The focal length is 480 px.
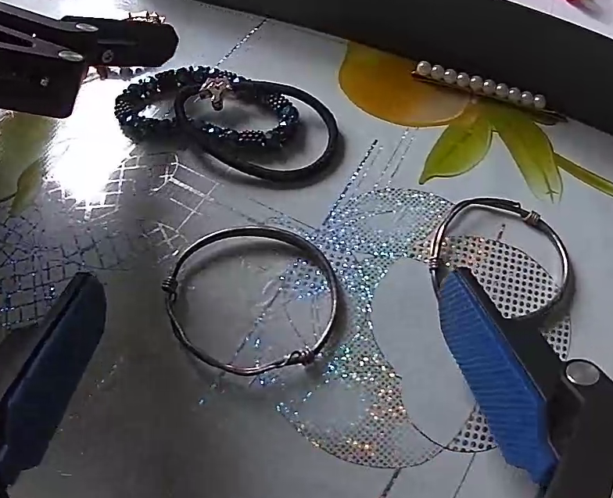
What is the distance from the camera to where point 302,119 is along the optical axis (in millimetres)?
175

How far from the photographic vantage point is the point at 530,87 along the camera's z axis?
173 mm

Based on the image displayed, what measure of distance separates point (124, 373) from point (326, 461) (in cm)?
5.9

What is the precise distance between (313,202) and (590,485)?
0.120m

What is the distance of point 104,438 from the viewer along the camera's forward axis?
11.6 centimetres

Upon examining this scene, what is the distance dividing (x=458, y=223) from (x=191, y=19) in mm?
161

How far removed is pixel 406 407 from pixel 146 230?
0.315ft

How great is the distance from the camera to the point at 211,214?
15.4 cm

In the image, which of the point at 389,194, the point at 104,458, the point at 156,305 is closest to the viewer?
the point at 104,458

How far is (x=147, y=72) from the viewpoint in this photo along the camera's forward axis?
19.3cm

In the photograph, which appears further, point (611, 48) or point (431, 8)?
point (431, 8)

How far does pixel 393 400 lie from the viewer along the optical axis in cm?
12.3

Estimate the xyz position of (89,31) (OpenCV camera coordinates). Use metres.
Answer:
(-0.070, -0.068, 0.132)

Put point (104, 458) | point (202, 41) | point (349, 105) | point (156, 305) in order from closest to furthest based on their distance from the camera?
point (104, 458) < point (156, 305) < point (349, 105) < point (202, 41)

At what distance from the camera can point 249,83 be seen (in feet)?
0.568

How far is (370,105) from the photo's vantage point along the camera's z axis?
0.587 ft

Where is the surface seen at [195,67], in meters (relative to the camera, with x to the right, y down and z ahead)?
(-0.048, -0.077, 0.191)

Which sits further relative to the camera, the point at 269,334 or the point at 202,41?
the point at 202,41

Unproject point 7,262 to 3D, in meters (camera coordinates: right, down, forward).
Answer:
(-0.101, 0.009, 0.142)

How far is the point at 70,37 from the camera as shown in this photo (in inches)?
4.97

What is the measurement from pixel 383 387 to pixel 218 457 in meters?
0.046
